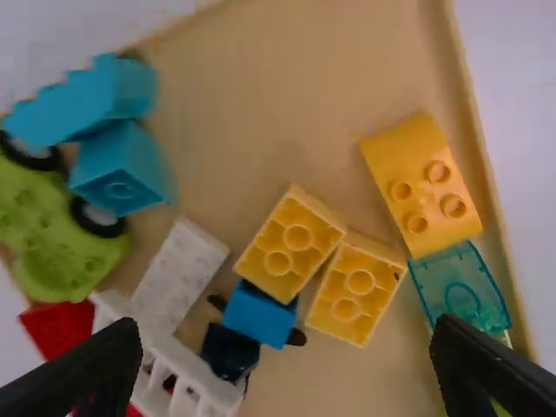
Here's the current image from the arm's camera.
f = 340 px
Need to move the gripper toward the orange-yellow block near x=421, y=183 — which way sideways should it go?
right

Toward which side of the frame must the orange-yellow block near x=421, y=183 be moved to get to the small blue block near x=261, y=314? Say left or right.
left

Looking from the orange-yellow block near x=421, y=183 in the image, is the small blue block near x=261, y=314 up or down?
down

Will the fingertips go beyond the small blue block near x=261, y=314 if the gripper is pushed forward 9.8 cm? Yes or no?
Yes

